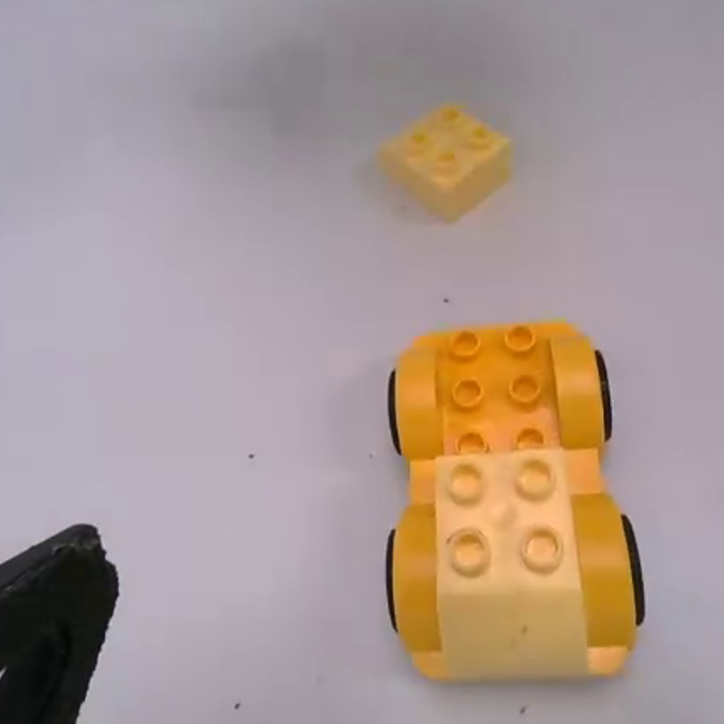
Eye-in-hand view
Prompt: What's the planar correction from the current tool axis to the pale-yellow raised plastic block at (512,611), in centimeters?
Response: 2.0 right, 4.5 down

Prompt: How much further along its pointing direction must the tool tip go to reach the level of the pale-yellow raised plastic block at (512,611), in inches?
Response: 1.2

